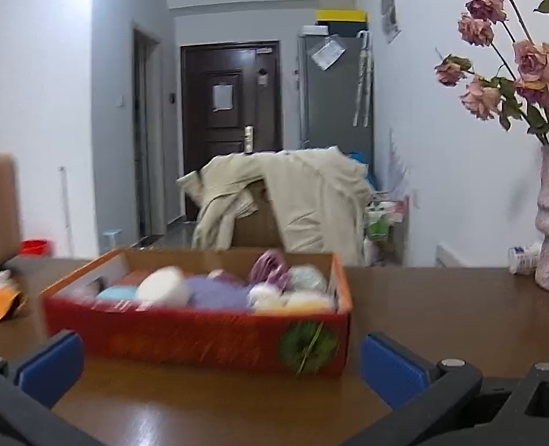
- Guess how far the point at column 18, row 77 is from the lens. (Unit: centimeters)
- 272.0 cm
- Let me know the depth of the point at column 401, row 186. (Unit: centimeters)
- 230.1 cm
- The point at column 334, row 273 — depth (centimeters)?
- 55.0 cm
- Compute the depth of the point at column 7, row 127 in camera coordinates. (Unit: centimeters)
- 279.5 cm
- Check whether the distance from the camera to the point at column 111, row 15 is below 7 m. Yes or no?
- Yes
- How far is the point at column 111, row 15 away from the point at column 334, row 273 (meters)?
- 3.301 m
